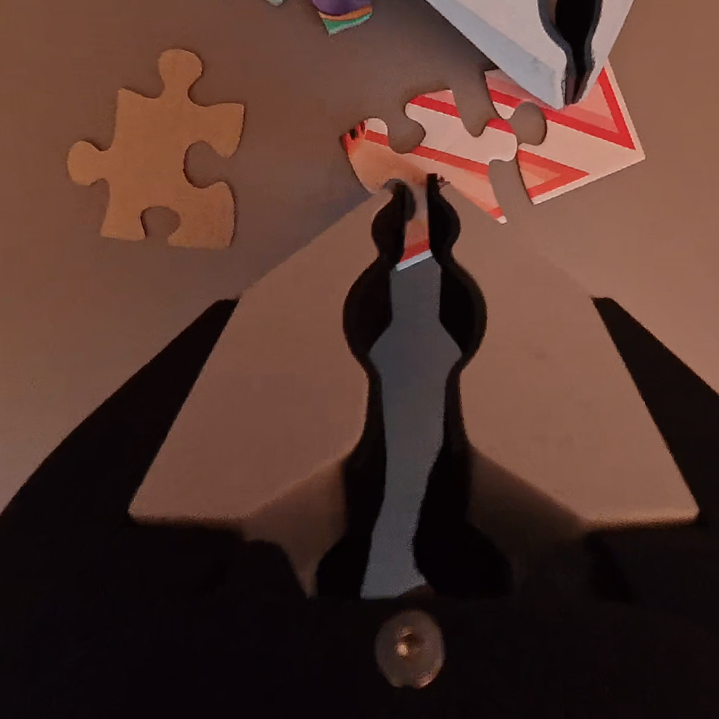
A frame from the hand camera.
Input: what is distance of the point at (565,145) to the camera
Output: 14.5 centimetres
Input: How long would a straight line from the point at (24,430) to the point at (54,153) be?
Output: 7.3 centimetres
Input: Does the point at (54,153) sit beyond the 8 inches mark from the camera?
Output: No
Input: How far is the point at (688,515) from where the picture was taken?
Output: 6.6 centimetres
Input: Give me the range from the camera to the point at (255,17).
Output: 14.3 centimetres
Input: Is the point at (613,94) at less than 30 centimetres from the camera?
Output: Yes
